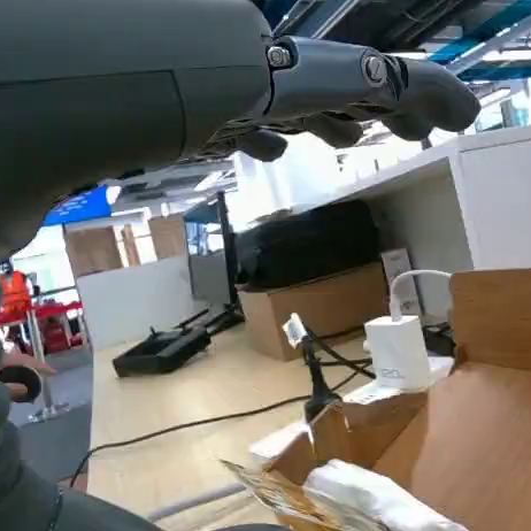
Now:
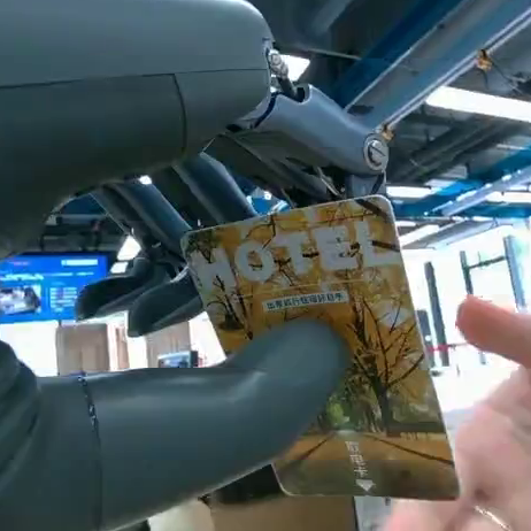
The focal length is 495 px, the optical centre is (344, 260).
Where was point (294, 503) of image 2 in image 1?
[337, 289]
